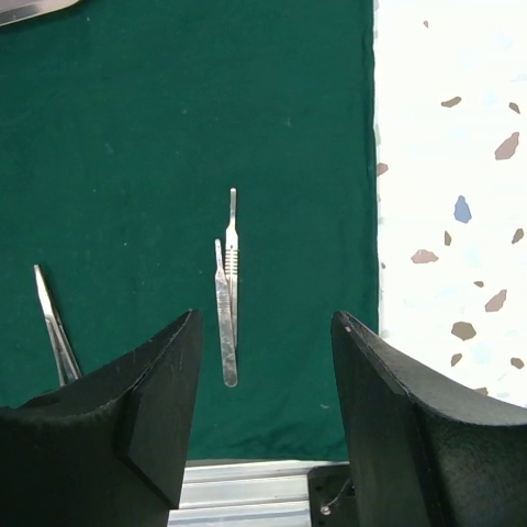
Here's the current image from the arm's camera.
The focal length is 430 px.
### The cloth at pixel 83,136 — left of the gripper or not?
Yes

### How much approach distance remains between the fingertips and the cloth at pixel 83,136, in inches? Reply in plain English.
Measured along the approach axis, the fingertips are short of the cloth at pixel 83,136 by 7.2 in.

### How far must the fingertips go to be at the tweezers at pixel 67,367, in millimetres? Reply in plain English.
From the fingertips, the distance to the tweezers at pixel 67,367 comes to 268 mm.

